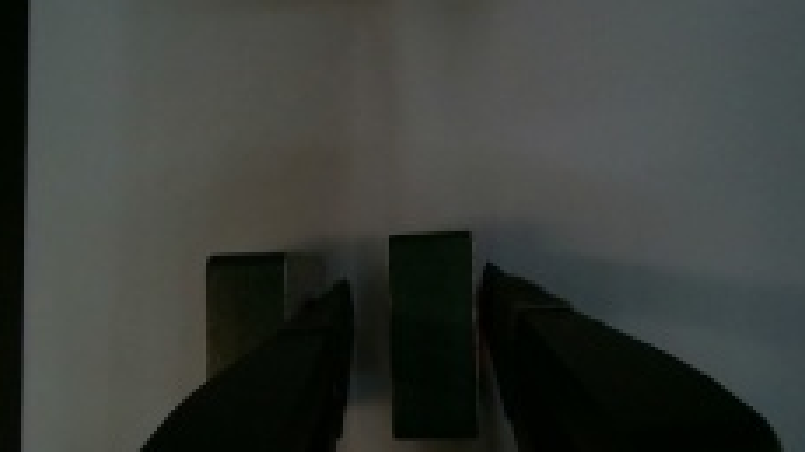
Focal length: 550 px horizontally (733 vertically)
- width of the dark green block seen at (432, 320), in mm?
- 19 millimeters
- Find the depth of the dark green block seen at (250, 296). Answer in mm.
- 132 millimeters
